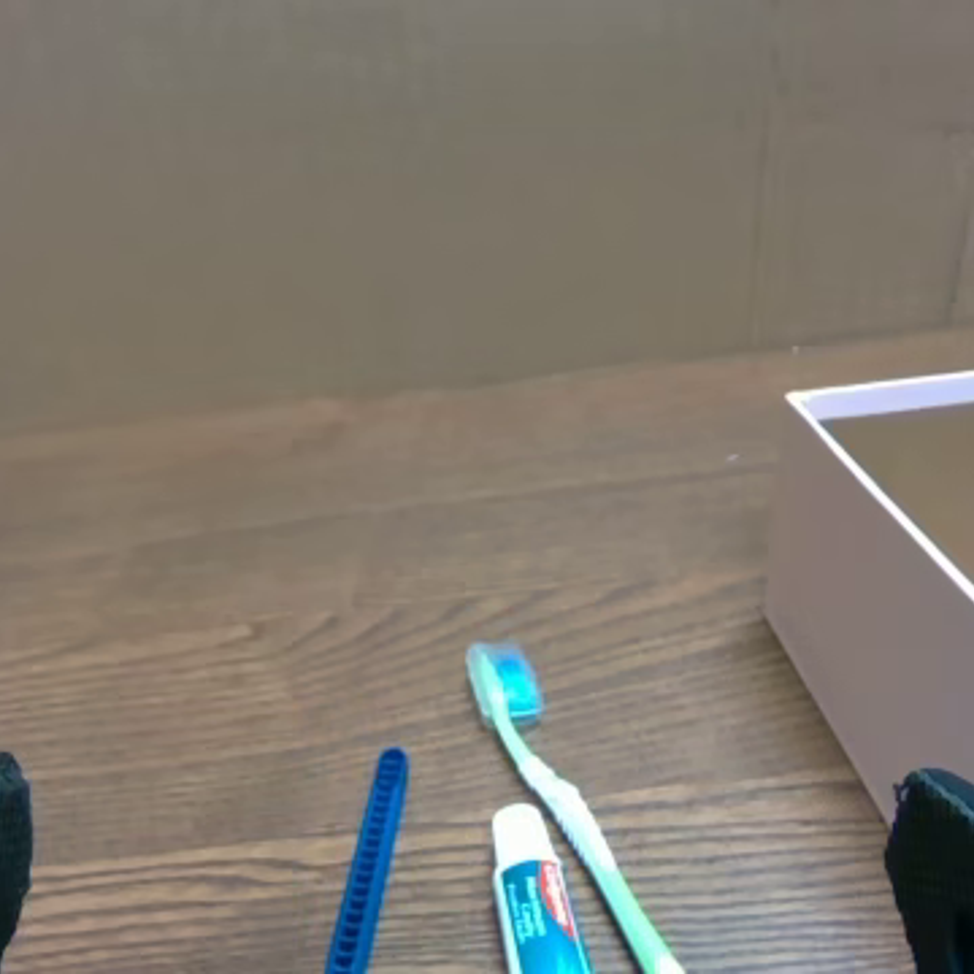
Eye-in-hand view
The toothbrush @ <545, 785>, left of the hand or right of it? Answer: Right
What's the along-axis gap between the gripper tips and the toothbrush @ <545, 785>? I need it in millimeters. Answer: Approx. 148 millimeters
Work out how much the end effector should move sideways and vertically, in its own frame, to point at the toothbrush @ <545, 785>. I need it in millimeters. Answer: 26 millimeters to the right, then 144 millimeters down
